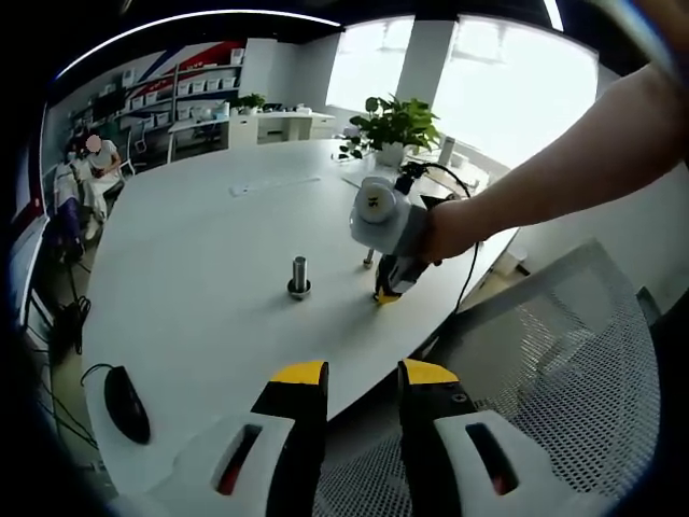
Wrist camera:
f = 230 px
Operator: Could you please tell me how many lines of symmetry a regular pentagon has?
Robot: Five lines
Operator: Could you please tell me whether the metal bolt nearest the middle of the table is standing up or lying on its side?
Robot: Standing upright
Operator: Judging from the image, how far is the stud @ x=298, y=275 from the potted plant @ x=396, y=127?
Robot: approx. 33.8 in
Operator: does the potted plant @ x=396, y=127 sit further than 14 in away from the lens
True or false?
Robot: true
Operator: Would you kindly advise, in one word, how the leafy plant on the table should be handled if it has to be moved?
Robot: Gently
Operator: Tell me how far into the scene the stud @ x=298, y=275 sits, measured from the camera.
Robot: approx. 12.3 in
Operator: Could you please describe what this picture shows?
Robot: A wide-angle view from above a gripper's two yellow-tipped jaws shows a white table with metal bolts, a computer mouse and a leafy plant, while a person's arm holds another gripper-like device in a bright room.
